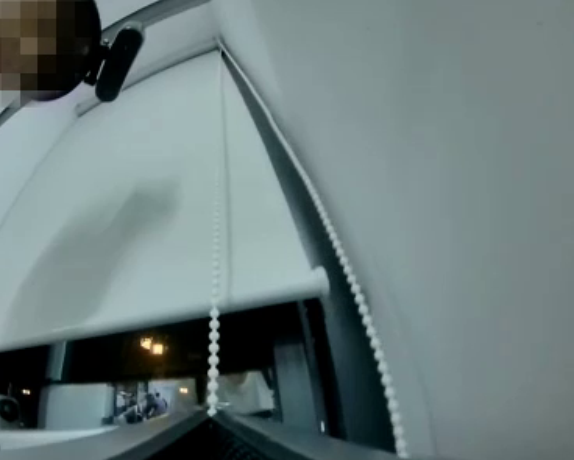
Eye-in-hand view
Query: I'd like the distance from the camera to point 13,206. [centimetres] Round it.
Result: 41 cm
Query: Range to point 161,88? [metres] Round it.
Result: 0.69 m
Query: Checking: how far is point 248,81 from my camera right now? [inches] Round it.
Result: 21 in
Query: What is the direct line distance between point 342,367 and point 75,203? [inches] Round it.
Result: 19 in
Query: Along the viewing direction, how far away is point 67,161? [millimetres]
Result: 478 mm
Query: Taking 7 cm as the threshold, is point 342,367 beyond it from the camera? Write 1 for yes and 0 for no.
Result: 1
